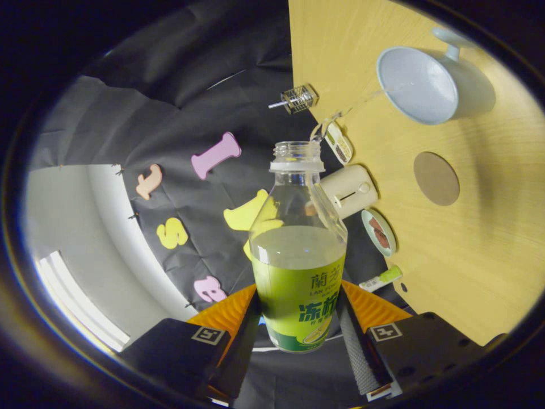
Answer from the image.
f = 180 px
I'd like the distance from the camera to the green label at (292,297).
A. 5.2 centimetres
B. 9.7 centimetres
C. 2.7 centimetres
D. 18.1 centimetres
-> B. 9.7 centimetres
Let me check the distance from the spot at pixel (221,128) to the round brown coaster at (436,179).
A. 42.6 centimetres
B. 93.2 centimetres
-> B. 93.2 centimetres
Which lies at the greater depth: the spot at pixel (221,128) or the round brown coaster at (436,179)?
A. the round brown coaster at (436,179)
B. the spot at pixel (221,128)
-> B. the spot at pixel (221,128)
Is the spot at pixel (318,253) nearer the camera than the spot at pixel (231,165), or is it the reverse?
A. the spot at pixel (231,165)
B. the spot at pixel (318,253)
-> B. the spot at pixel (318,253)
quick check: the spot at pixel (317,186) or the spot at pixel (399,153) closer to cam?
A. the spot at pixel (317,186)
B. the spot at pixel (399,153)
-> A. the spot at pixel (317,186)
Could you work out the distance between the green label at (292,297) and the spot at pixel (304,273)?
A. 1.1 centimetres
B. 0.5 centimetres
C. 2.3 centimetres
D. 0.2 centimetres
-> C. 2.3 centimetres
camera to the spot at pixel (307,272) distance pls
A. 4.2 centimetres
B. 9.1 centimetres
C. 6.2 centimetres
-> B. 9.1 centimetres
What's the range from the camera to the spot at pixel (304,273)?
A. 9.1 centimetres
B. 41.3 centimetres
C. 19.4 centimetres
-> A. 9.1 centimetres
